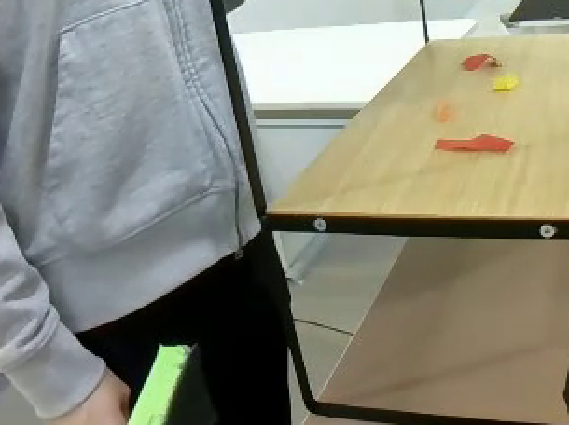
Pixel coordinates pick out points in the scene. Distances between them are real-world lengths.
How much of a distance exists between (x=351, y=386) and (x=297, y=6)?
206.7 centimetres

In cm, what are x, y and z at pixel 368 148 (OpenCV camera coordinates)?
(5.7, -4.3, 45.3)

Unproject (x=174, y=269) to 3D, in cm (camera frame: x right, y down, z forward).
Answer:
(-9.9, 5.2, 60.3)

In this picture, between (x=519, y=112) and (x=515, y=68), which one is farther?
(x=515, y=68)

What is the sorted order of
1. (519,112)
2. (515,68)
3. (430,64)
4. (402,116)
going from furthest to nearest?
(430,64) → (515,68) → (402,116) → (519,112)

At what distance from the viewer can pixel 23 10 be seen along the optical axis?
473 millimetres

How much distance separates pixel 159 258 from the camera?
1.938 ft

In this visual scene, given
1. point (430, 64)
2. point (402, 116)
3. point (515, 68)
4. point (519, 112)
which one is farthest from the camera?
point (430, 64)

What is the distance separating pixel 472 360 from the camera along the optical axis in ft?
1.557

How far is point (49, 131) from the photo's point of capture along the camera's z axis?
510mm

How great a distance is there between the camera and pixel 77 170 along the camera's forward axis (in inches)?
20.51

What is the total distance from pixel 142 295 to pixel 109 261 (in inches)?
1.80

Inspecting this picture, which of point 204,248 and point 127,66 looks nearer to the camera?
point 127,66

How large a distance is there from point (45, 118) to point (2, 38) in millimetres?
71

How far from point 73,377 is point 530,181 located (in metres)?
0.362

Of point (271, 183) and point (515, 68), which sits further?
point (515, 68)

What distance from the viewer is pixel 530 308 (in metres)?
0.447

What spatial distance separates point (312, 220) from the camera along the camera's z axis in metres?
0.385

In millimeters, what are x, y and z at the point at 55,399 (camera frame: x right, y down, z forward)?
(-179, 148, 496)

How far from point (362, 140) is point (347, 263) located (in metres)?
0.090

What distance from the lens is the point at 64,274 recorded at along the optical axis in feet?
1.771

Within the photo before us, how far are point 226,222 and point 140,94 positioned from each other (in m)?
0.159

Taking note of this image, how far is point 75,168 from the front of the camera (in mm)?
520
